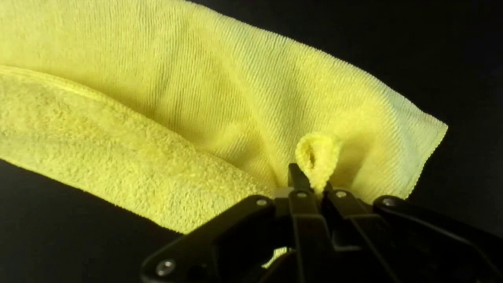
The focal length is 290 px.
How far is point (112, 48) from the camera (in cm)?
19.6
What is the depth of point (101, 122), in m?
0.18
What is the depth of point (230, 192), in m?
0.18
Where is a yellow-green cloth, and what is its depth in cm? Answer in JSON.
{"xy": [165, 100], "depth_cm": 19.6}
